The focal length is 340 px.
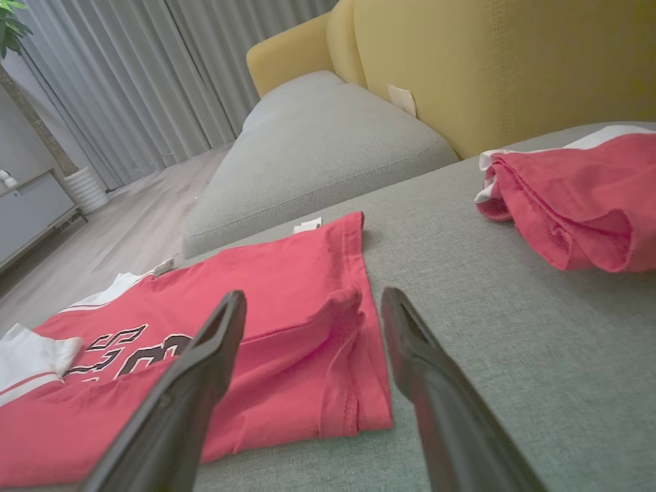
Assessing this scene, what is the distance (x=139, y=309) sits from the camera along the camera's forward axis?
0.33m

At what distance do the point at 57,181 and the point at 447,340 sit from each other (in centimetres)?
334.9

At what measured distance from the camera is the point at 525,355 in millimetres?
174

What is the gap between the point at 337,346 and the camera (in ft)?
0.63

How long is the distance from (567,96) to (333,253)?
44.9 centimetres

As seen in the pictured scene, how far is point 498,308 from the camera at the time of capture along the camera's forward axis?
0.20 meters

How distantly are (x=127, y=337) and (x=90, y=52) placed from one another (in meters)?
4.01

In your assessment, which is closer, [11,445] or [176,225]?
[11,445]

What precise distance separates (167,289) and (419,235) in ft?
0.88

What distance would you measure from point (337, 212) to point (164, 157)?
384.4 cm

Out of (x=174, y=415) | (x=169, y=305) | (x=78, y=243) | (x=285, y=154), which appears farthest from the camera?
(x=78, y=243)

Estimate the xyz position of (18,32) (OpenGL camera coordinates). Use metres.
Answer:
(-2.371, 1.653, -2.466)

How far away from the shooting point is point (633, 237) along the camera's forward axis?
158 mm

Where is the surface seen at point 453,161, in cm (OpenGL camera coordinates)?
(22.2, 14.9, -62.4)

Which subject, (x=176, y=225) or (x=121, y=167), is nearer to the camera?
(x=176, y=225)

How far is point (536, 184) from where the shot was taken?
0.694ft

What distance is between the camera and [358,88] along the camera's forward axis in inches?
50.60

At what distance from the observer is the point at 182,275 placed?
369 mm

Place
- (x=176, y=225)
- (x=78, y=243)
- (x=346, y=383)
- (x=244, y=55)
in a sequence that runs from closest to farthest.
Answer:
(x=346, y=383)
(x=176, y=225)
(x=78, y=243)
(x=244, y=55)

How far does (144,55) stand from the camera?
126.35 inches

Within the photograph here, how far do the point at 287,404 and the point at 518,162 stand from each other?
21.1 cm

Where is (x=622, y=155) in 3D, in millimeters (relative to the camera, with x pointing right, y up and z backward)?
(203, 62, -241)

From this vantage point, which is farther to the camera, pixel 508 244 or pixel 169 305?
pixel 169 305
